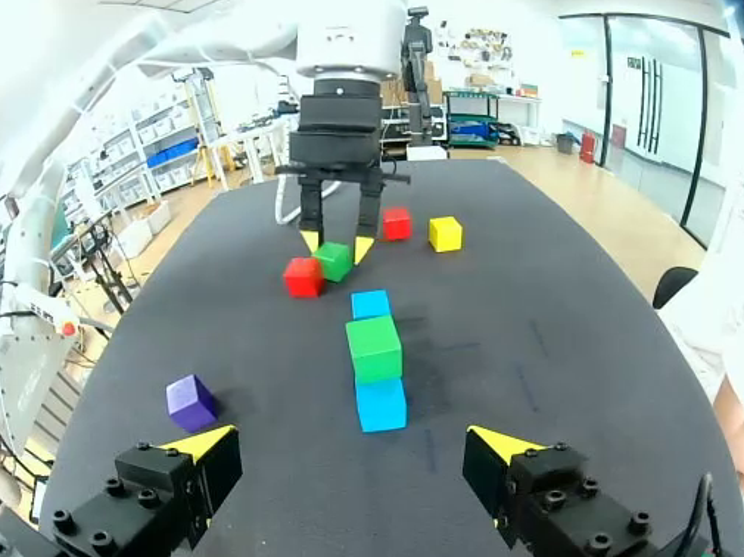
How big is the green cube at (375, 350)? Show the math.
True span ≈ 4.0 cm
Edge pixels: (369, 318), (382, 380)
Span in the image = √((382 − 369)² + (380 − 318)²) = 63 px
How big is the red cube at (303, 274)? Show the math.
True span ≈ 4.0 cm
Edge pixels: (303, 258), (303, 296)
Span in the image = 296 − 258 = 38 px
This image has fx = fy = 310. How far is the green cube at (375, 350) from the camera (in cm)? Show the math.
Depth = focal length × true span ÷ span in the image = 310 × 4.0 ÷ 63 = 19.7 cm
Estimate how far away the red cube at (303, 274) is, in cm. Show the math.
Depth = focal length × true span ÷ span in the image = 310 × 4.0 ÷ 38 = 32.6 cm
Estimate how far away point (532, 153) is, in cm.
316.9
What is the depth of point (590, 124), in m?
3.019
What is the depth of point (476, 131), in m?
3.323
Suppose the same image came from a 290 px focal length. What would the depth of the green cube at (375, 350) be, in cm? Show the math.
Depth = focal length × true span ÷ span in the image = 290 × 4.0 ÷ 63 = 18.4 cm
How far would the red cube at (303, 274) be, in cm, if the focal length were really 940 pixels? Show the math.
Depth = focal length × true span ÷ span in the image = 940 × 4.0 ÷ 38 = 98.9 cm
